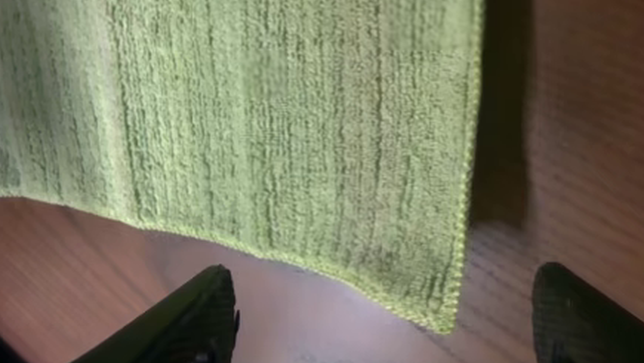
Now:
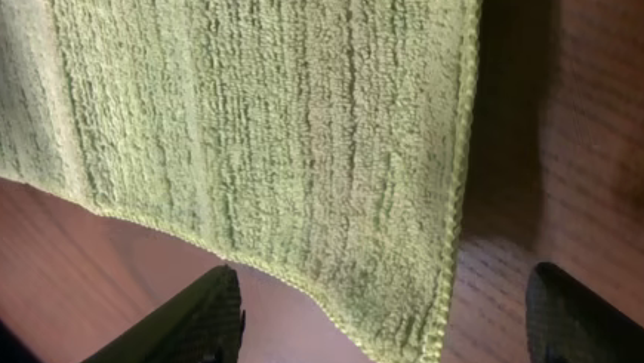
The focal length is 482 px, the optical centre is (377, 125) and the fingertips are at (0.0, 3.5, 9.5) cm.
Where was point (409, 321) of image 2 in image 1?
[432, 280]
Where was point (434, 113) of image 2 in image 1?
[446, 121]
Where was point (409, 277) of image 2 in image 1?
[428, 250]
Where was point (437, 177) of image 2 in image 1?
[450, 168]
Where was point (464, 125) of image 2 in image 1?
[472, 125]
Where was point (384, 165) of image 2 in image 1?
[405, 165]
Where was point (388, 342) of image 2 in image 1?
[416, 298]
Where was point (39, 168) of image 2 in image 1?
[82, 189]
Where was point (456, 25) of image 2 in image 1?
[463, 56]
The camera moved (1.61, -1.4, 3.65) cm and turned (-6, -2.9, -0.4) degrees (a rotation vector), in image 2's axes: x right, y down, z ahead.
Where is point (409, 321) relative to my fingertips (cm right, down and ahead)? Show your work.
Match in image 1: (432, 280)
Lens distortion: small
With the camera's turn undone = (432, 280) rotated by (6, 2.9, 0.4) degrees = (454, 227)
Disparity in y = 227 - 321 = -94 px
Pixels from centre = 227 - 125 = 102 px
Depth = (focal length * move down - pixels from centre * move ahead) / disparity = (482 * (-1.4) - 102 * 3.65) / (-94) = (-674.8 - 372.3) / (-94) = -1047.1 / (-94) = 11.1 cm
Right of the camera = (x - centre x) * depth / focal length = (409 - 377) * 11.1 / 482 = 0.7 cm
Down from the camera = (y - centre y) * depth / focal length = (321 - 125) * 11.1 / 482 = 4.5 cm
Offset = (right, down, depth) - fingertips = (0.7, 4.5, 11.1) - (0.0, 3.5, 9.5) = (0.7, 1.0, 1.6) cm
Between the fingers? maybe
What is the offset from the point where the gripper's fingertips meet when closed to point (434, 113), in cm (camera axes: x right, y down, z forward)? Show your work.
Match in image 1: (446, 121)
Lens distortion: small
With the camera's turn undone = (446, 121) rotated by (6, 2.9, 0.4) degrees = (472, 71)
Disparity in y = 71 - 113 = -42 px
Pixels from centre = 71 - 125 = -54 px
Depth = (focal length * move down - pixels from centre * move ahead) / disparity = (482 * (-1.4) - (-54) * 3.65) / (-42) = (-674.8 - (-197.1)) / (-42) = -477.7 / (-42) = 11.4 cm
Right of the camera = (x - centre x) * depth / focal length = (434 - 377) * 11.4 / 482 = 1.3 cm
Down from the camera = (y - centre y) * depth / focal length = (113 - 125) * 11.4 / 482 = -0.3 cm
Offset = (right, down, depth) - fingertips = (1.3, -0.3, 11.4) - (0.0, 3.5, 9.5) = (1.3, -3.8, 1.9) cm
Between the fingers? no
